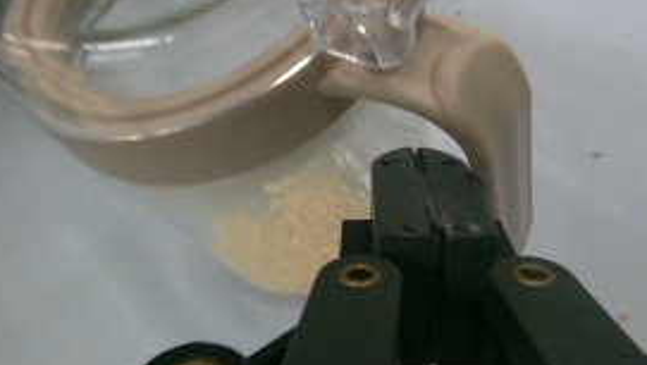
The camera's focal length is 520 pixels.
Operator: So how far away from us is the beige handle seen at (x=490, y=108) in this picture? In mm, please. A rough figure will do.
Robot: ~67 mm
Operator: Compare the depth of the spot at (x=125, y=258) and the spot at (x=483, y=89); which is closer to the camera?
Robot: the spot at (x=483, y=89)
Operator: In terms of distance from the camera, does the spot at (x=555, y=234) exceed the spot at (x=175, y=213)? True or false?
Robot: false
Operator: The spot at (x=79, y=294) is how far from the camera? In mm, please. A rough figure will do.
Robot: ~187 mm
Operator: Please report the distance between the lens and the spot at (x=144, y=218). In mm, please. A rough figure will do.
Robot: ~195 mm
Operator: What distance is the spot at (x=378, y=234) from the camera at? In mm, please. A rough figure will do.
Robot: ~76 mm
